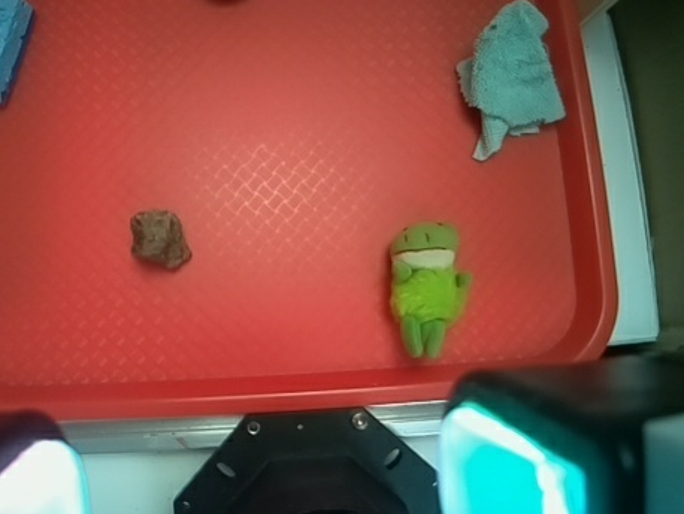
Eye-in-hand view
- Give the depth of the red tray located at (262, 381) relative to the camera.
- 28.1 centimeters
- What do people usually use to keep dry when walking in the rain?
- An umbrella
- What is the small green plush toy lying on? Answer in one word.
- Tray
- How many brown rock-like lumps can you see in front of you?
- Just one
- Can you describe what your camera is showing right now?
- A red tray holds a green frog plush, a brown rock-like lump, a crumpled teal cloth and part of a blue object, with parts of a gripper along the bottom edge.
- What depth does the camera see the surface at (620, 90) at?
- 35.3 centimeters
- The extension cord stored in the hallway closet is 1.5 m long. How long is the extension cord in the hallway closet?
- 1.5 m
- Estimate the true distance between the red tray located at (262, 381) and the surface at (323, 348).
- 4.1 centimeters
